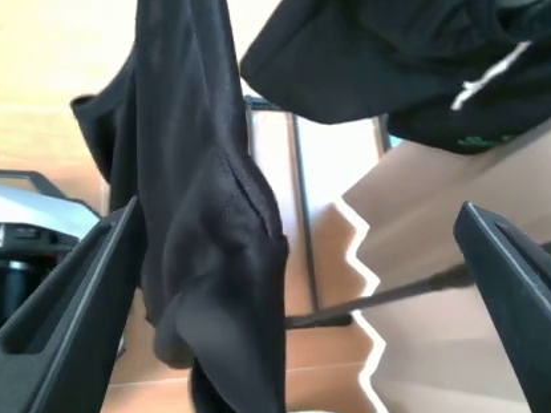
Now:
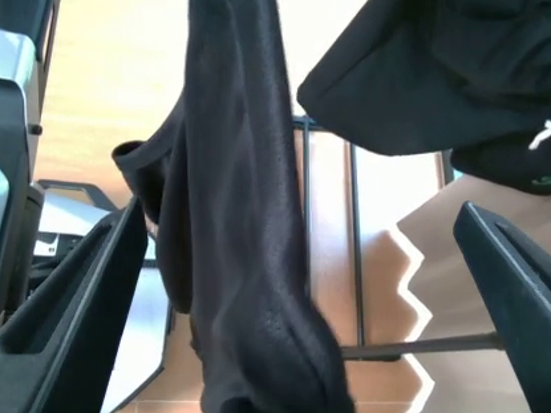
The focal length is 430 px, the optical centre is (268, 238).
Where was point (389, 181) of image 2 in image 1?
[332, 152]
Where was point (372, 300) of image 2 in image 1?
[324, 270]
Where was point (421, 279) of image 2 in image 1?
[368, 247]
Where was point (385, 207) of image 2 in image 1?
[330, 178]
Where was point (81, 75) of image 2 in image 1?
[12, 60]
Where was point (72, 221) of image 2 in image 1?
[18, 209]
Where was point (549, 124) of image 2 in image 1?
[466, 84]
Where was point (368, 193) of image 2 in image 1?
[313, 167]
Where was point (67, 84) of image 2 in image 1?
out of view
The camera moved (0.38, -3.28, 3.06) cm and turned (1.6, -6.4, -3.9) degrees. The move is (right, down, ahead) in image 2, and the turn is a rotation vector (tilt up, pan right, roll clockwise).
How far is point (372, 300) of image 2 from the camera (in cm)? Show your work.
Match in image 1: (324, 270)
Lens distortion: small
Without the rotation = (324, 270) rotated by (-1.6, 6.4, 3.9) degrees = (371, 288)
Parallax in y = 288 - 300 = -12 px
Pixels from centre = 288 - 238 = 50 px
Depth = (focal length * move down - pixels from centre * move ahead) / parallax = (430 * (-3.28) - 50 * 3.06) / (-12) = (-1410.4 - 153) / (-12) = -1563.4 / (-12) = 130.3 cm
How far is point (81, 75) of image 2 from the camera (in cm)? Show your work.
Match in image 1: (12, 60)
Lens distortion: small
Without the rotation = (12, 60) rotated by (-1.6, 6.4, 3.9) degrees = (87, 69)
Parallax in x = 87 - 81 = 6 px, too small to triangulate
Depth by eye ~ 137.7 cm
